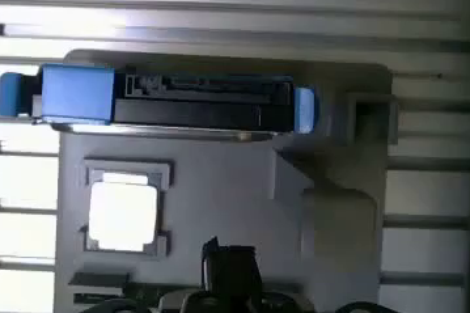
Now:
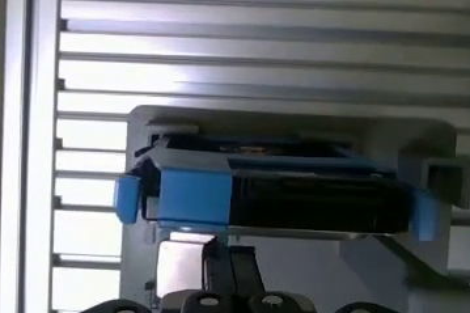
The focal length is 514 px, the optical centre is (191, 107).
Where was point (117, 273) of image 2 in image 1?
[54, 218]
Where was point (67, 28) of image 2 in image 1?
out of view
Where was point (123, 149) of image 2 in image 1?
hidden
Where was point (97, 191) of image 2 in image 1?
[34, 136]
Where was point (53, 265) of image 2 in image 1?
out of view
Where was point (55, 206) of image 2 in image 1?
out of view
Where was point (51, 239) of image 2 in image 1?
out of view
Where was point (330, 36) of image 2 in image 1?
out of view
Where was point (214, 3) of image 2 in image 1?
out of view
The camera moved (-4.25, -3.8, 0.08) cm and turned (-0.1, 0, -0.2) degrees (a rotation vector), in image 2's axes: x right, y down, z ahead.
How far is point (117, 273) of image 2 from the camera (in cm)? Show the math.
In image 1: (54, 218)
Lens distortion: small
Without the rotation = (54, 218) rotated by (0.1, 0, 0.2) degrees = (54, 217)
Parallax in x = 54 - 117 = -63 px
Pixels from centre = 54 - 191 = -137 px
Depth = (focal length × move right - pixels from centre × move ahead) / parallax = (514 × (-4.25) - (-137) × 0.08) / (-63) = (-2184.5 - (-10.96)) / (-63) = -2173.54 / (-63) = 34.5 cm
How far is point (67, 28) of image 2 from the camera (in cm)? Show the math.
In image 1: out of view, so can't triangulate
Depth ≈ 34.6 cm
